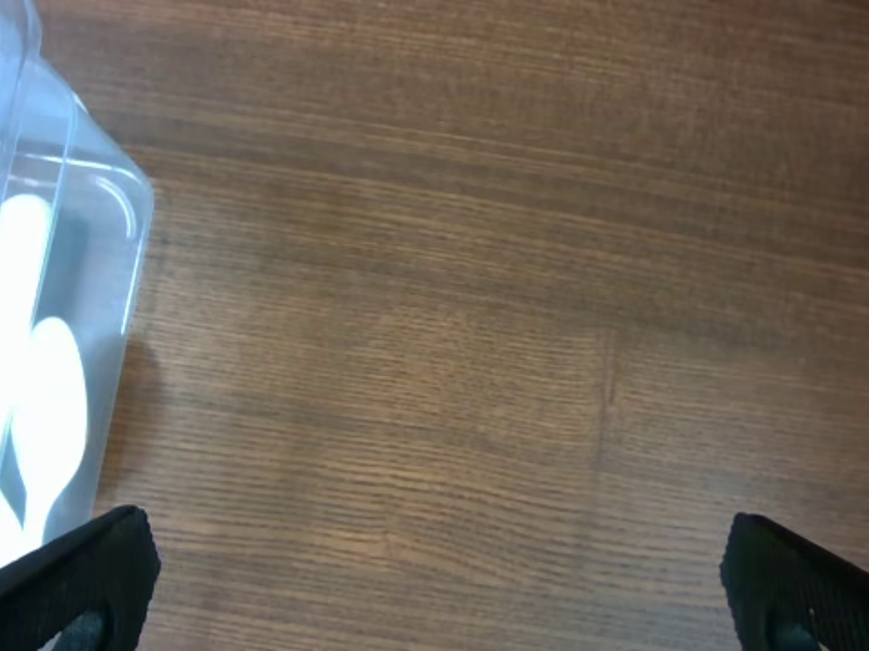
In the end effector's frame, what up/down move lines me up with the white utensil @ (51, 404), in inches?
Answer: It's 1.4 inches down.
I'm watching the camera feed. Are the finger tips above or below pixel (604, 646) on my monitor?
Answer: The finger tips appear above pixel (604, 646) in the photo.
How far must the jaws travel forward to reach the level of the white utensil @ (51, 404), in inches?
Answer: Still 3.8 inches.
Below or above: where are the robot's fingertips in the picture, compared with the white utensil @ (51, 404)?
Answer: The robot's fingertips appear below the white utensil @ (51, 404) in the picture.
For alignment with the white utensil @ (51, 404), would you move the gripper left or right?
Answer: Should be left.
